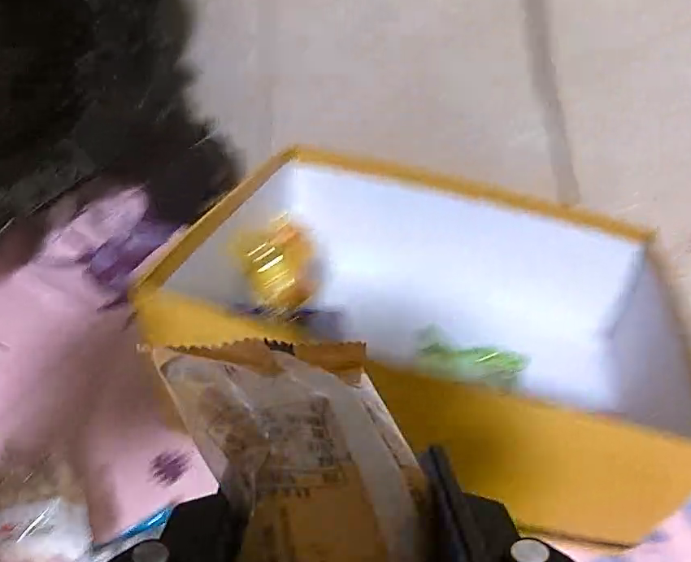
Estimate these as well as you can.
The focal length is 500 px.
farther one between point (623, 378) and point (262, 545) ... point (623, 378)
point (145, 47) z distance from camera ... 17in
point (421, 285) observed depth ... 18in
